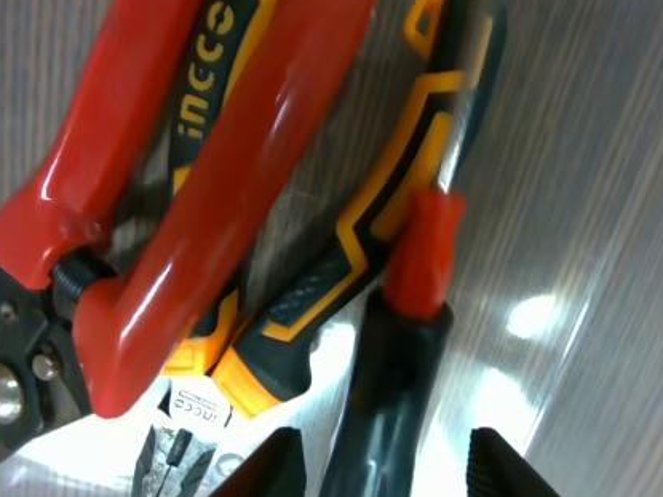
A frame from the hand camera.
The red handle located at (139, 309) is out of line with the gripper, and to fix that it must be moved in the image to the right.
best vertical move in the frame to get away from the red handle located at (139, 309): down
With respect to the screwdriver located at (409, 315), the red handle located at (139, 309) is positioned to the left in the frame.
